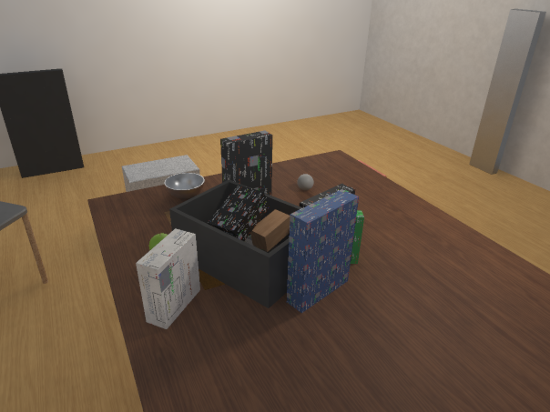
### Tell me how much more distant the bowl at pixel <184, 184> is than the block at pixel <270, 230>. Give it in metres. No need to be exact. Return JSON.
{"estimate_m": 0.5}

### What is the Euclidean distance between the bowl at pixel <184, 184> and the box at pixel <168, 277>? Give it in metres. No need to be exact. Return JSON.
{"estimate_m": 0.8}

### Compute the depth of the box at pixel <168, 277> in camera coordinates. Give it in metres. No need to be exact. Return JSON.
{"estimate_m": 1.0}

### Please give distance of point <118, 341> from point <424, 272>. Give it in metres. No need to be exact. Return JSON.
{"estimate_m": 1.4}

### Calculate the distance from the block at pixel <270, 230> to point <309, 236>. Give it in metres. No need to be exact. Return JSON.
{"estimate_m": 0.2}

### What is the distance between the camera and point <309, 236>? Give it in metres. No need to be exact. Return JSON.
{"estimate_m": 1.0}

